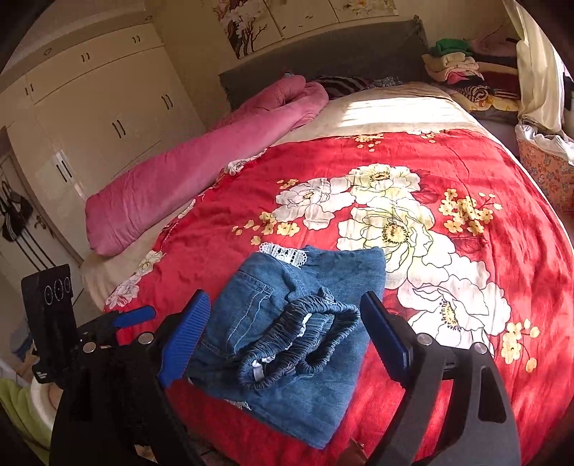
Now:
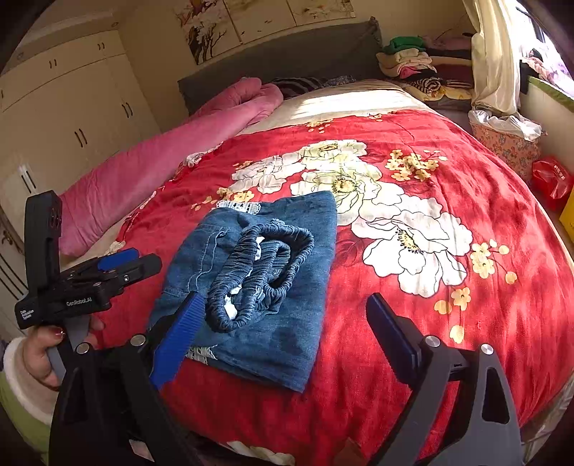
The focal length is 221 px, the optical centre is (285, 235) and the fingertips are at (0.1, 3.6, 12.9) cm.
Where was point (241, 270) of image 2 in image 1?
[278, 346]
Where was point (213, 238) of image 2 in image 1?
[257, 301]
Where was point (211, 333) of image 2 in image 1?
[245, 393]
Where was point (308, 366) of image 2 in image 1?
[332, 431]
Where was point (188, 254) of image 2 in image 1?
[228, 310]
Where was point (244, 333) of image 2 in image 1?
[279, 391]
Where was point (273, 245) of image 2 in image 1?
[318, 324]
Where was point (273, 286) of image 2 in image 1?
[310, 361]
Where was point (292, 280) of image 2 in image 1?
[330, 357]
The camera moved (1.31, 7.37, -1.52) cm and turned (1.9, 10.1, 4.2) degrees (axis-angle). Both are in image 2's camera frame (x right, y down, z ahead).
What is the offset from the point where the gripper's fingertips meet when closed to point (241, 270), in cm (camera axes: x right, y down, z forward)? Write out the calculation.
Same point in image 1: (278, 346)
Lens distortion: too large to triangulate
Depth by eye ≈ 18.3 cm
Right of the camera = (x − centre x) × depth ÷ focal length = (241 − 285) × 18.3 ÷ 221 = -3.6 cm
Down from the camera = (y − centre y) × depth ÷ focal length = (270 − 235) × 18.3 ÷ 221 = 2.9 cm
Offset = (right, down, depth) − fingertips = (-3.6, 2.9, 18.3) − (0.1, 3.6, 12.9) = (-3.7, -0.7, 5.4) cm
Between the fingers? no
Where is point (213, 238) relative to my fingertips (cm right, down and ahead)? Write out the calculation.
Same point in image 1: (257, 301)
Lens distortion: small
Corrected for the turn = (257, 301) rotated by (-1.9, -10.1, -4.2) degrees = (221, 315)
Parallax in y = 315 − 238 = 77 px
Pixels from centre = 315 − 235 = 80 px
Depth = (focal length × move down − pixels from centre × move ahead) ÷ parallax = (221 × 7.37 − 80 × (-1.52)) ÷ 77 = (1628.77 − (-121.6)) ÷ 77 = 1750.37 ÷ 77 = 22.7 cm
Right of the camera ≈ -7.6 cm
Down from the camera ≈ 0.3 cm
Offset = (right, down, depth) − fingertips = (-7.6, 0.3, 22.7) − (0.1, 3.6, 12.9) = (-7.7, -3.3, 9.8) cm
Between the fingers? no
